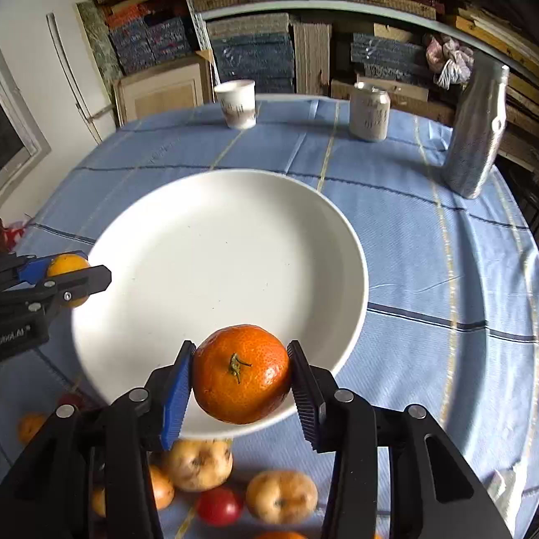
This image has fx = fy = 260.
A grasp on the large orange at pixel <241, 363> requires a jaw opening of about 3.8 cm.
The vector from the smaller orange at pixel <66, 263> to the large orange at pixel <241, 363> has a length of 13.8 cm.
